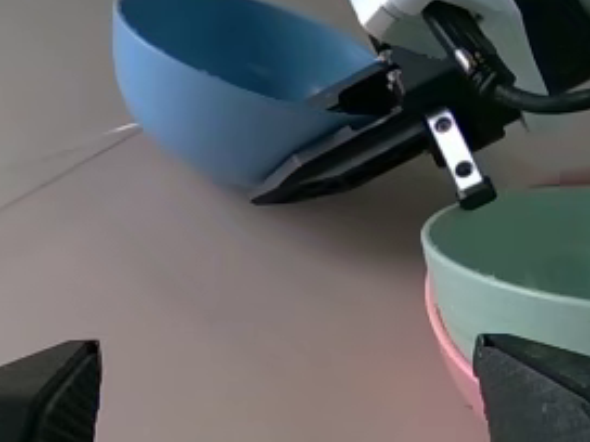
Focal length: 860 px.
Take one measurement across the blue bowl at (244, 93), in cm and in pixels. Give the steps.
True span: about 9.8 cm
Opposite edges: (114, 50), (341, 125)
Span in pixels = sqrt((341 - 114)^2 + (125 - 50)^2) = 239 px
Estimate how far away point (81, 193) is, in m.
0.37
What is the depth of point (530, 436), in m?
0.09
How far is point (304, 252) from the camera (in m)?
0.35
